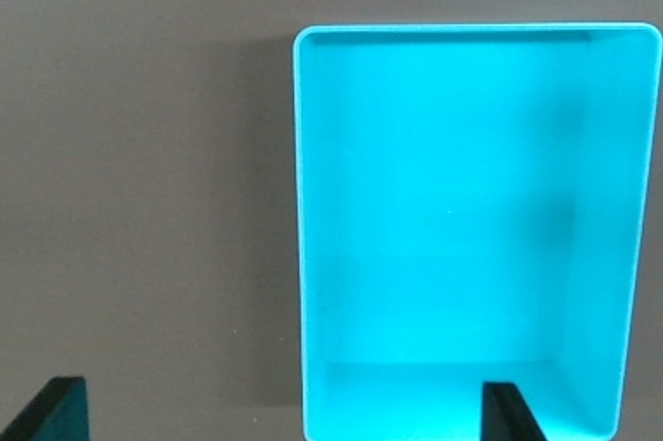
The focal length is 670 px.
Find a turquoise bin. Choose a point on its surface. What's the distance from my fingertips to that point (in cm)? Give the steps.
Where the fingertips would meet: pixel (290, 396), depth ≈ 16.4 cm
Turquoise bin: pixel (475, 154), depth ≈ 55.4 cm
Forward = object depth - fingertip depth = 55.4 - 16.4 = 39.0 cm
Right of the fingertips ≈ 12.6 cm
Down from the fingertips ≈ -5.8 cm
Distance = √(forward² + right² + down²) = √(39.0² + 12.6² + (-5.8)²) = 41.4 cm
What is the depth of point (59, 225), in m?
0.570
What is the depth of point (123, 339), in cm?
59.7
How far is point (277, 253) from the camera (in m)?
0.575
